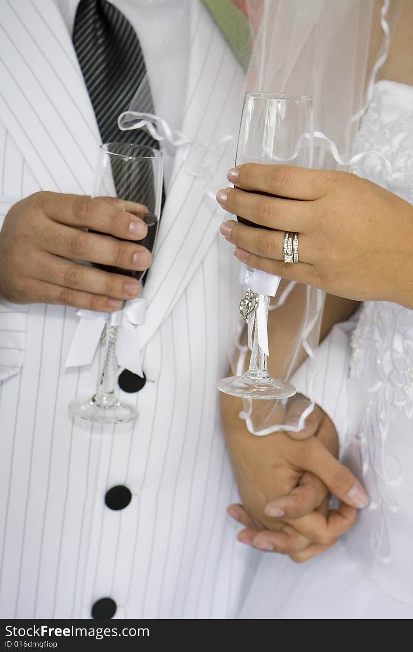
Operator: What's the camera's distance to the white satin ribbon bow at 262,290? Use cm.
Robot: 74.5
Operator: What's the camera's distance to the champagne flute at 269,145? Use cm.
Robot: 70.7
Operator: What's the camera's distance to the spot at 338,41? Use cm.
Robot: 80.1
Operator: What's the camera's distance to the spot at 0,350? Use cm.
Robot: 88.0
